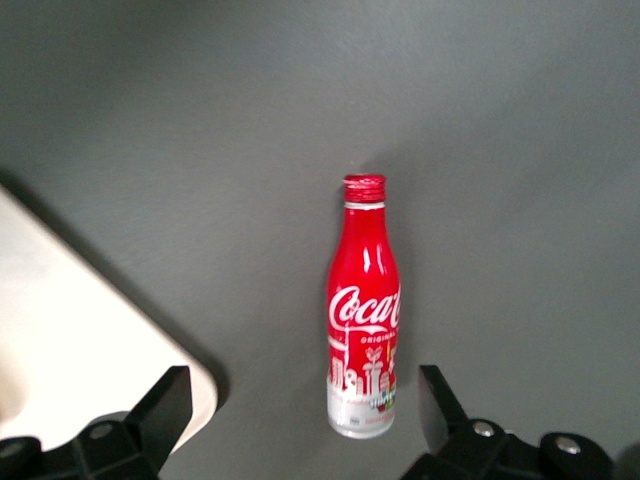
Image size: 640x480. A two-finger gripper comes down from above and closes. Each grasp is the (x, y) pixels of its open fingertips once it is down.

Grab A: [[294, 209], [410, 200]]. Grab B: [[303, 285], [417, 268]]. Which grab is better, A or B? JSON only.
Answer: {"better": "B", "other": "off_balance"}

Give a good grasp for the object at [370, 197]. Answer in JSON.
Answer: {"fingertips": [[312, 304], [409, 303]]}

